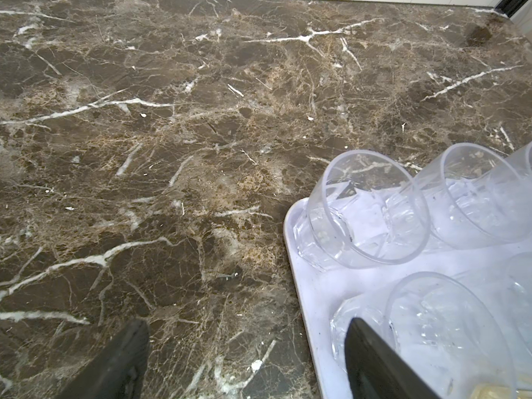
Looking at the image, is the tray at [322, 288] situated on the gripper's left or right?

right

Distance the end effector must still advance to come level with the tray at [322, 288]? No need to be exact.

11 centimetres

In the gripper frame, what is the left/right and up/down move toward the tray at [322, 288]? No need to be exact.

right 7 centimetres; down 10 centimetres

